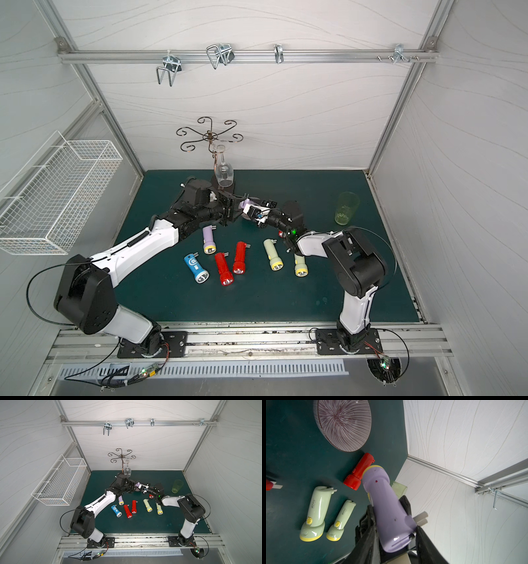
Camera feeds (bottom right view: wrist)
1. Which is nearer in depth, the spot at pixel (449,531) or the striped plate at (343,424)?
The striped plate at (343,424).
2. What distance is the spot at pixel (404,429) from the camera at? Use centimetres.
About 52.2 centimetres.
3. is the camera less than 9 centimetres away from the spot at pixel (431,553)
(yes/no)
Yes.
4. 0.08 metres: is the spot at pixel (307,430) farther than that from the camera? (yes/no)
Yes.
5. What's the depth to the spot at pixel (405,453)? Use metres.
About 0.689 metres.
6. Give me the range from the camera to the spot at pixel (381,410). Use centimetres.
About 31.4 centimetres.
